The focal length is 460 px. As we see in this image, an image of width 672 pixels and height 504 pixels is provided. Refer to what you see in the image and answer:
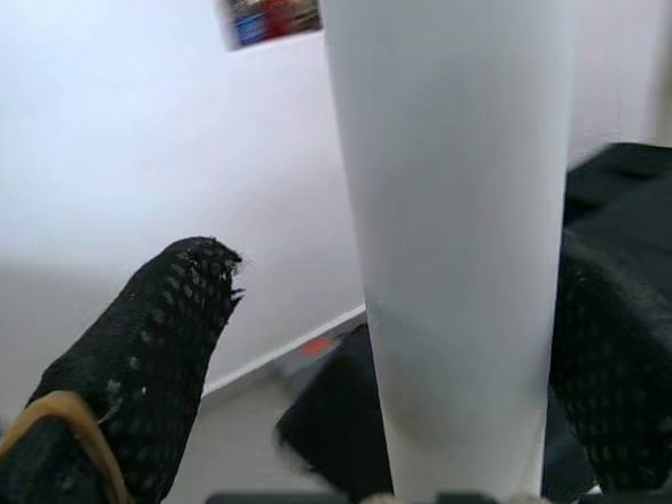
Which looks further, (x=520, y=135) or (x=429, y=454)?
(x=429, y=454)

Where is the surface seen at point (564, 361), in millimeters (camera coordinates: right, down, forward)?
(40, 19, 82)

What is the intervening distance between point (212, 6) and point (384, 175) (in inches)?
34.75

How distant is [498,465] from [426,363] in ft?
0.091

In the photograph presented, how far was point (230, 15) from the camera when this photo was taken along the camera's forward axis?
0.821 metres

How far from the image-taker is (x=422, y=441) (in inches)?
3.49

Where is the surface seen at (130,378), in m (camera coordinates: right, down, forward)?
(-0.028, 0.017, 0.061)

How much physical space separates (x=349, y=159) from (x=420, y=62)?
0.018 metres

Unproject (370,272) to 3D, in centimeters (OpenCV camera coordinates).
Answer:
(0.6, 0.3, 7.7)

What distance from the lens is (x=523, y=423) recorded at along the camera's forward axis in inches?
3.28

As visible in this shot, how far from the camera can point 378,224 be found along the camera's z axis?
0.070m

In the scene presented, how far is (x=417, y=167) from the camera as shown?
0.063 meters

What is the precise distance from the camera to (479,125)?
6.0cm

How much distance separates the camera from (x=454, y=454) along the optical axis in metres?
0.087

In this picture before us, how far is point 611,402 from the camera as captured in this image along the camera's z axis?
0.230 feet

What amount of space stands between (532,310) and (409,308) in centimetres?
1.9

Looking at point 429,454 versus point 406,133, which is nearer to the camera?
point 406,133

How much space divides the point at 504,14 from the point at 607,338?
50 millimetres

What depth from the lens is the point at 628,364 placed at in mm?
67

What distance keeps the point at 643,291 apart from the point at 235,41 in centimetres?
89.9
